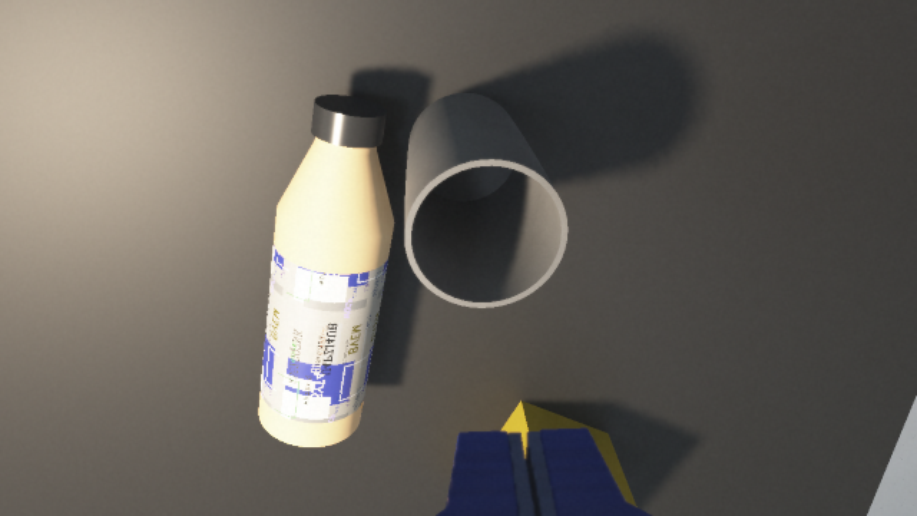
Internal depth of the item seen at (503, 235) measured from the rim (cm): 9.1
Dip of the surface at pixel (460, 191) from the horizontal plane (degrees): 0
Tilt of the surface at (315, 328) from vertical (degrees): 86
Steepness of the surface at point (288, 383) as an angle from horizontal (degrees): 25
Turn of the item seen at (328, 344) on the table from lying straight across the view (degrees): 79
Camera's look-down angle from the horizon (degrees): 62
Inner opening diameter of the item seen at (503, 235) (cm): 5.2
